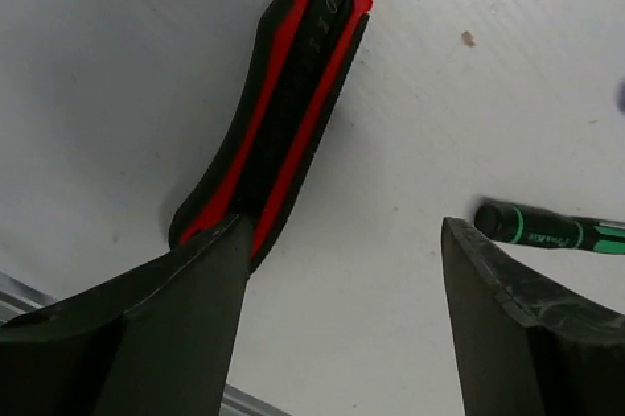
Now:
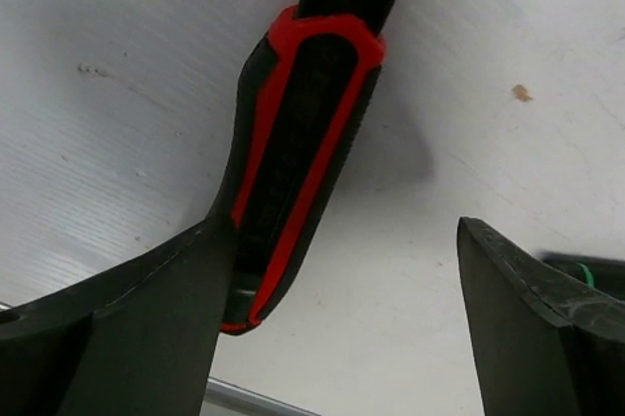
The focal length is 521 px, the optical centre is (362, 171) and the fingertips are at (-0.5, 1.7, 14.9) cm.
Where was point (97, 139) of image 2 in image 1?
[112, 58]
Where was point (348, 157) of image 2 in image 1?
[338, 98]
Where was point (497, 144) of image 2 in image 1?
[448, 85]
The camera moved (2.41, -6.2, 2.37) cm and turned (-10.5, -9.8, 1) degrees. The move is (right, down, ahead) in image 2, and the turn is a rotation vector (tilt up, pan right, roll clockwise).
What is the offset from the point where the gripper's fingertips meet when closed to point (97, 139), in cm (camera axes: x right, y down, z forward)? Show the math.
In image 1: (112, 58)
Lens distortion: small
Corrected for the turn = (112, 58) rotated by (10.5, 9.8, -1) degrees = (201, -33)
Shift in y = -33 - 139 = -172 px
Pixels from centre = -33 - 171 = -204 px
Depth = (focal length * move down - pixels from centre * move ahead) / shift = (521 * (-6.2) - (-204) * 2.37) / (-172) = (-3230.2 - (-483.48)) / (-172) = -2746.72 / (-172) = 16.0 cm
Right of the camera = (x - centre x) * depth / focal length = (97 - 362) * 16.0 / 521 = -8.1 cm
Down from the camera = (y - centre y) * depth / focal length = (139 - 171) * 16.0 / 521 = -1.0 cm
Offset = (right, down, depth) - fingertips = (-8.1, -1.0, 16.0) - (-0.5, 1.7, 14.9) = (-7.6, -2.7, 1.1) cm
Would closing now pinch that exact spot? no
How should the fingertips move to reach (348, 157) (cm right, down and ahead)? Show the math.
In image 1: (338, 98)
Lens distortion: small
Corrected for the turn = (338, 98) rotated by (10.5, 9.8, -1) degrees = (426, -5)
Shift in y = -5 - 157 = -162 px
Pixels from centre = -5 - 171 = -176 px
Depth = (focal length * move down - pixels from centre * move ahead) / shift = (521 * (-6.2) - (-176) * 2.37) / (-162) = (-3230.2 - (-417.12)) / (-162) = -2813.08 / (-162) = 17.4 cm
Right of the camera = (x - centre x) * depth / focal length = (348 - 362) * 17.4 / 521 = -0.5 cm
Down from the camera = (y - centre y) * depth / focal length = (157 - 171) * 17.4 / 521 = -0.5 cm
Offset = (right, down, depth) - fingertips = (-0.5, -0.5, 17.4) - (-0.5, 1.7, 14.9) = (0.0, -2.2, 2.5) cm
Would closing now pinch that exact spot? no
